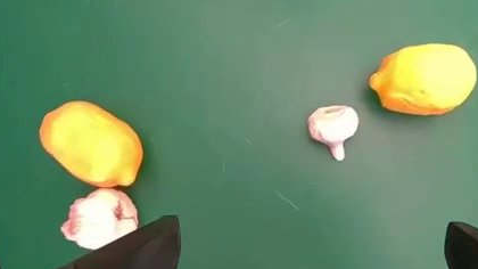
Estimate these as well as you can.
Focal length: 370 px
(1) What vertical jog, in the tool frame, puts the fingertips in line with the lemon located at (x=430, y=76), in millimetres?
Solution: Go 29mm up.
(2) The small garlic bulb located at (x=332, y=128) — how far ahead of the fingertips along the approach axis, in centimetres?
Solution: That'd be 15.6cm.
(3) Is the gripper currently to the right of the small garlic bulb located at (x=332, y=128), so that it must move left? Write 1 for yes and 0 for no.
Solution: 0
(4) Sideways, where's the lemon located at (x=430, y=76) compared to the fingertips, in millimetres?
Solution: Approximately 86mm right.
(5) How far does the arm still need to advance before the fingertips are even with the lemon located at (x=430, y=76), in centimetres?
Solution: Around 14.8cm forward.
